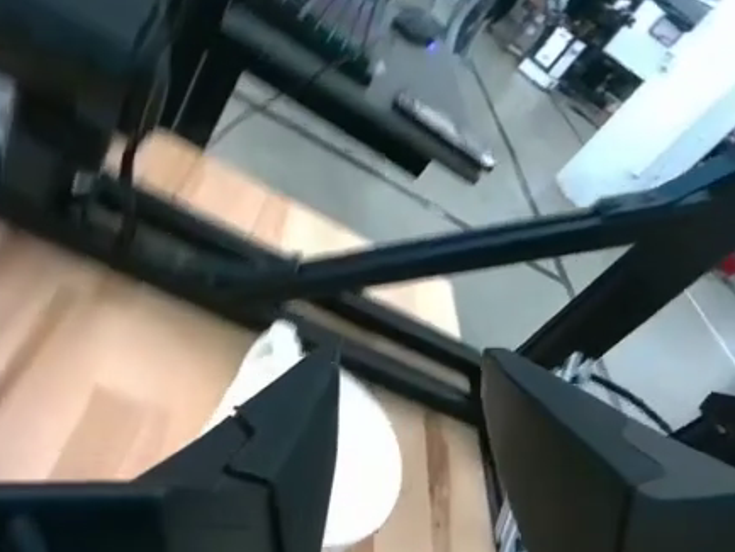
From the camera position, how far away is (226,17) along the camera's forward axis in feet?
1.92

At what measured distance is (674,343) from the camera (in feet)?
10.43

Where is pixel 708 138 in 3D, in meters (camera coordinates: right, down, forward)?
(2.025, -0.816, 3.246)

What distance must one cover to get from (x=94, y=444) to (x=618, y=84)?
5.17 metres

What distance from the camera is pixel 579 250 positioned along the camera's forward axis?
336 mm

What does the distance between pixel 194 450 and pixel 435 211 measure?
267.2cm

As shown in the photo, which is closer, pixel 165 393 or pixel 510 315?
pixel 165 393

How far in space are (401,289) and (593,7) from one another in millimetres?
4642

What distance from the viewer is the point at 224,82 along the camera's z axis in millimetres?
628

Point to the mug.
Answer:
(345, 474)

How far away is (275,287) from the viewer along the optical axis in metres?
0.36

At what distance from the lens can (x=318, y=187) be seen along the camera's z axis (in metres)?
2.23

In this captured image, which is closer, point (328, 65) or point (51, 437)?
point (51, 437)

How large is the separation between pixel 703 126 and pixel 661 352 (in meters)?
1.35

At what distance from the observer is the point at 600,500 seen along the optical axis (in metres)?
0.06

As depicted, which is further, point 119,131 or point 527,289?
point 527,289

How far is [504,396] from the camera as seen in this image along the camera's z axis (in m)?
0.09

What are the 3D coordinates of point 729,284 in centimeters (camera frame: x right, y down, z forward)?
(307.1, 7.2, 465.3)
